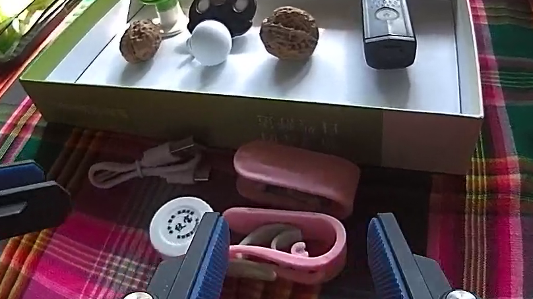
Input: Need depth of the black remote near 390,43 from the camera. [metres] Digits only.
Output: 0.195
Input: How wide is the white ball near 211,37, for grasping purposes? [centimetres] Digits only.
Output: 2.4
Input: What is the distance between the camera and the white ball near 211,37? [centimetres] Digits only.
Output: 22.1
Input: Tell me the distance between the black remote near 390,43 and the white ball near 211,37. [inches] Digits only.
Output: 3.9
